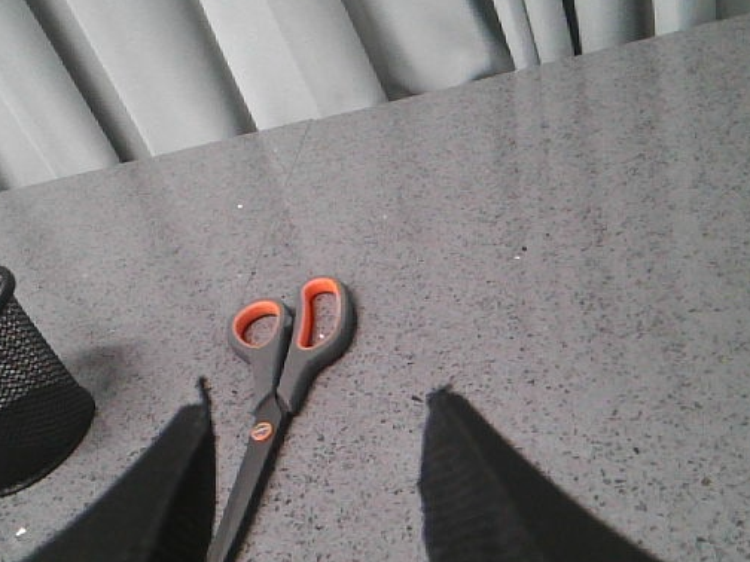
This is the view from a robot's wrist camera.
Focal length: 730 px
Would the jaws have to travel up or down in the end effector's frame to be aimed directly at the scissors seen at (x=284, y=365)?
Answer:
Down
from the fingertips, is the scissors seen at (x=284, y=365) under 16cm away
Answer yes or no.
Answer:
No
